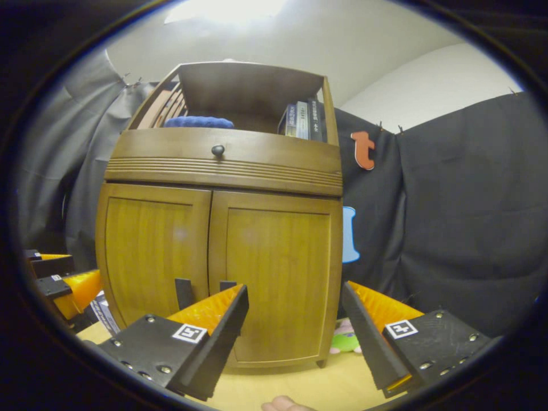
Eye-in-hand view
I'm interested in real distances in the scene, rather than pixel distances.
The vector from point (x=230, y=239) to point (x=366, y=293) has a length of 10 inches.
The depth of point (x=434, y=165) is 31 inches.
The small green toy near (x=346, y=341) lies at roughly 17 inches from the camera.
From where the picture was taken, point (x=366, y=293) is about 4 inches away.
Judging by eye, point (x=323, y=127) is 20 inches from the camera.
